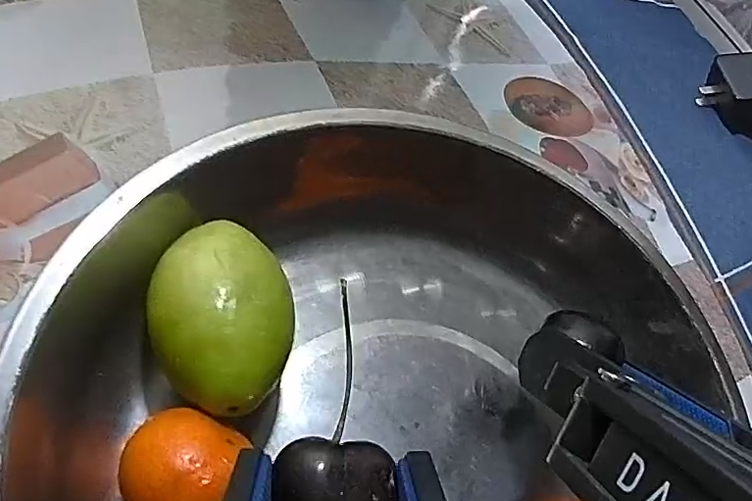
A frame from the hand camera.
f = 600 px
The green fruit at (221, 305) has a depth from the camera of 14cm.
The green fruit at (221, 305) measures 4cm across.
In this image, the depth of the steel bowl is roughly 21cm.
